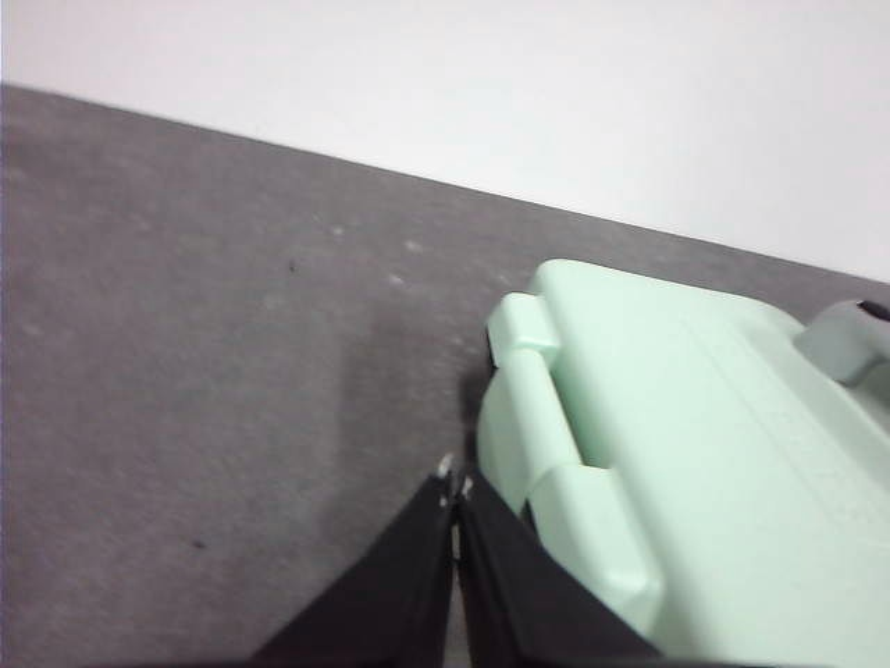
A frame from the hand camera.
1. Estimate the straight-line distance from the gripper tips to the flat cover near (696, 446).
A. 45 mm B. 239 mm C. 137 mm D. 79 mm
C
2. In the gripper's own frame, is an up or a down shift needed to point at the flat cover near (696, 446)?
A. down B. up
A
